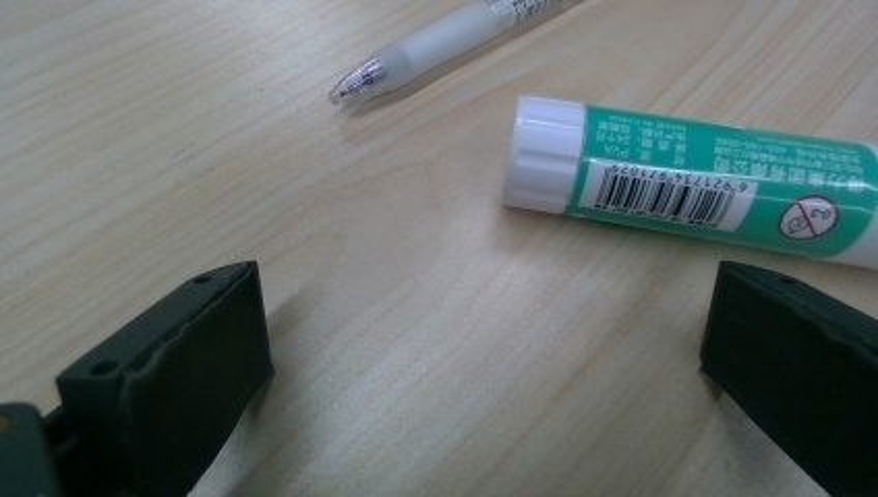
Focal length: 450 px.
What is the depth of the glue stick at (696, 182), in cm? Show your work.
Physical size ≈ 2.4 cm
Endpoints: (689, 235), (705, 122)
Size in pixels = √((705 - 689)² + (235 - 122)²) = 114 px
Distance = focal length × physical size / size in pixels = 450 × 2.4 / 114 = 9.5 cm
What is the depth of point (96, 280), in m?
0.103
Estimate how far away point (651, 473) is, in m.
0.086
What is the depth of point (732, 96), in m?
0.130
